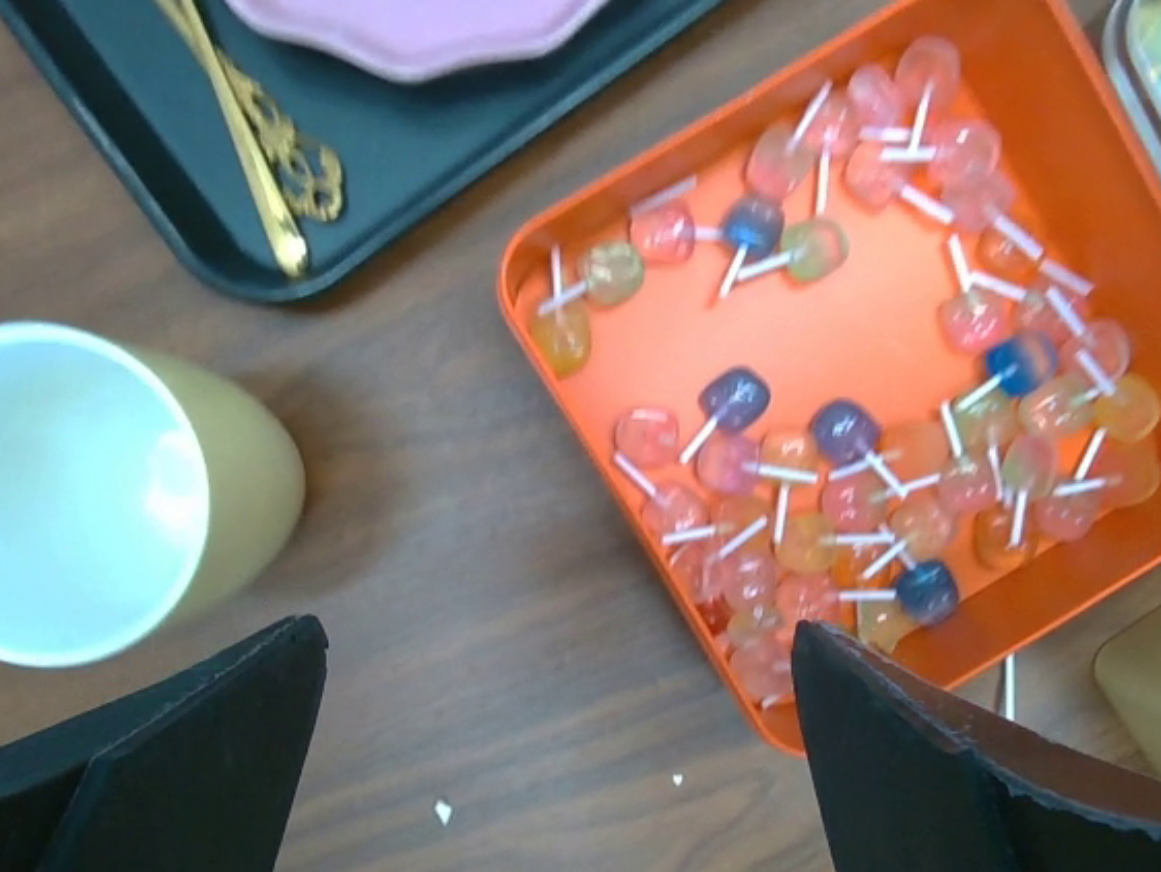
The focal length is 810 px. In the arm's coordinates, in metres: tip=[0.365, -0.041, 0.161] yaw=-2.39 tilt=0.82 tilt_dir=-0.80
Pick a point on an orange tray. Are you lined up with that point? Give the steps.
Orange tray: pixel (852, 335)
Going straight down, the gripper lands at: (583, 561)
Error right in the picture: about 0.096 m
Error up in the picture: about 0.082 m
Picture right, in the arm's axes = (cos(yaw), sin(yaw)) = (cos(-2.39), sin(-2.39)) = (-0.731, -0.683)
Picture up, in the arm's axes = (-sin(yaw), cos(yaw)) = (0.683, -0.731)
Move = error right * picture right + error up * picture up = 0.096 * (-0.731, -0.683) + 0.082 * (0.683, -0.731) = (-0.014, -0.126) m
New position = tip + move = (0.365, -0.041) + (-0.014, -0.126) = (0.351, -0.167) m
Distance to move = sqrt((-0.014)^2 + (-0.126)^2) = 0.127 m
Lined up (within 0.02 m)? 0.127 >= 0.02, so no
